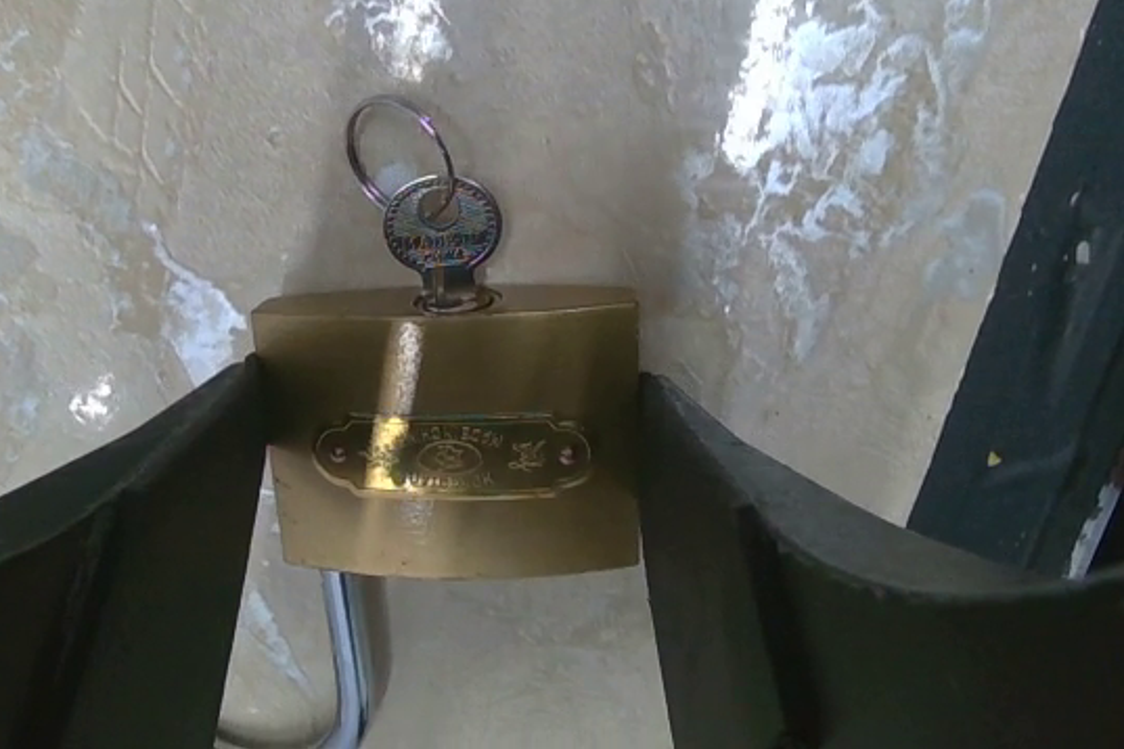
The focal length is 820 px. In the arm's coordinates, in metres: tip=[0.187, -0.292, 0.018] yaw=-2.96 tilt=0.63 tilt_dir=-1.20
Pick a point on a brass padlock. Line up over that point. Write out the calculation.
Brass padlock: at (457, 417)
Going straight down, the gripper lands at: (451, 392)
Gap right in the picture ≈ 0.003 m
Gap up in the picture ≈ 0.000 m
Picture right, in the arm's axes = (cos(yaw), sin(yaw)) = (cos(-2.96), sin(-2.96)) = (-0.984, -0.181)
Picture up, in the arm's axes = (-sin(yaw), cos(yaw)) = (0.181, -0.984)
Move = gap right × picture right + gap up × picture up = 0.003 × (-0.984, -0.181) + 0.000 × (0.181, -0.984) = (-0.003, -0.001) m
New position = tip + move = (0.187, -0.292) + (-0.003, -0.001) = (0.184, -0.293) m
Length of the move = √((-0.003)² + (-0.001)²) = 0.003 m
Lined up before moving (within 0.02 m)? 0.003 < 0.02, so yes
